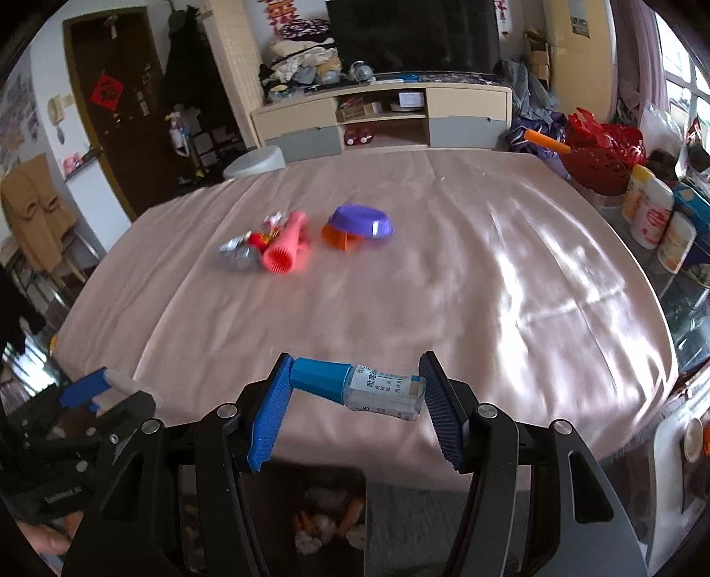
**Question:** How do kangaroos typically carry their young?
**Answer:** Female kangaroos carry their young in a pouch on the front of the body.

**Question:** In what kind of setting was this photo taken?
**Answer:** A cluttered room in a home

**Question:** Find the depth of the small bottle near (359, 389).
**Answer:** 4.0 inches

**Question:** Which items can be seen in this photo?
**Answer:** The photo shows a gripper, a small container with a blue cap, a pink cloth, a purple object, a pink object, several bottles, a television and a cabinet.

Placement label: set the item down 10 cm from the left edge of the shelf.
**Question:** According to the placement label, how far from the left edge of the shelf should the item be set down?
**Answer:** 10 cm

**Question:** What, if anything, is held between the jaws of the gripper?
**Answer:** A small clear container with a blue cap

